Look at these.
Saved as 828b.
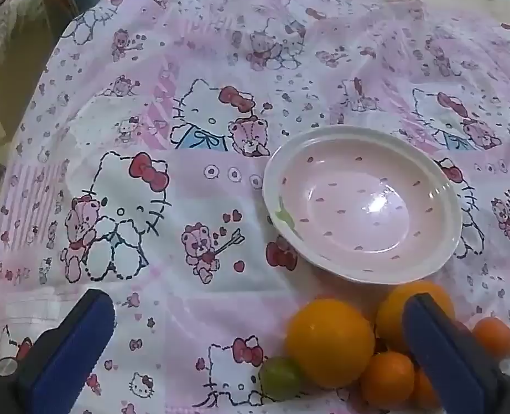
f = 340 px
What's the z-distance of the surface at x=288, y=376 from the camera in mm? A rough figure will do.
206 mm.

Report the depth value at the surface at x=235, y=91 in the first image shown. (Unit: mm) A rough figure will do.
415 mm.

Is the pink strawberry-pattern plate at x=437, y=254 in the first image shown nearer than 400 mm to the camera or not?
Yes.

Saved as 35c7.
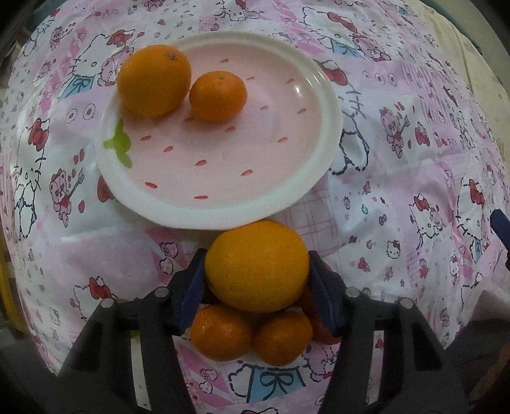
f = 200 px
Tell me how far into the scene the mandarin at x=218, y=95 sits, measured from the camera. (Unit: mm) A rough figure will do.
123 mm.

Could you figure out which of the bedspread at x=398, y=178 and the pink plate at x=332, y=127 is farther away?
The bedspread.

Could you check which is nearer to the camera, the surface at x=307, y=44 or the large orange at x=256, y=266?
The large orange at x=256, y=266.

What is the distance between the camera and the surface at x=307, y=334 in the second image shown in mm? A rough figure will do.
106 mm.

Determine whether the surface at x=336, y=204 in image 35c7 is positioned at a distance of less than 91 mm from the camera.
No.

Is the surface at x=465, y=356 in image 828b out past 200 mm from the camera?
No.

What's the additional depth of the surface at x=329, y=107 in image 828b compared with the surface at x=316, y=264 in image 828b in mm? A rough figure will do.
140 mm.

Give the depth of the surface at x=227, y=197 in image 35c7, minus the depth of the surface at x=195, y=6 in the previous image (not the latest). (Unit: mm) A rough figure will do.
-400 mm.

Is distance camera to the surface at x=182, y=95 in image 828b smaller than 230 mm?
No.

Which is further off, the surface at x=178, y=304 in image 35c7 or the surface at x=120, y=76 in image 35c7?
The surface at x=120, y=76 in image 35c7.

